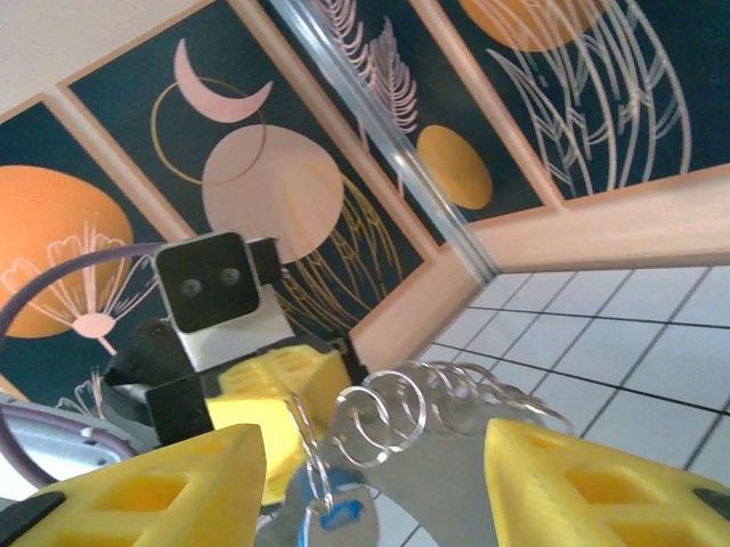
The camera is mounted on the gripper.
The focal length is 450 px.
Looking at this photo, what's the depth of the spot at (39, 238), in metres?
0.684 m
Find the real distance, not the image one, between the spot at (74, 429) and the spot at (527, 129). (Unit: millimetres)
625 mm
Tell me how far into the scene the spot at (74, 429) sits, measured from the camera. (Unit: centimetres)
31.0 cm
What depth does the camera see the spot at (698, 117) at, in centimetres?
45.7 cm
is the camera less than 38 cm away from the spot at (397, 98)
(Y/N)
N
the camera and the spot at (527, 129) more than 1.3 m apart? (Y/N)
N
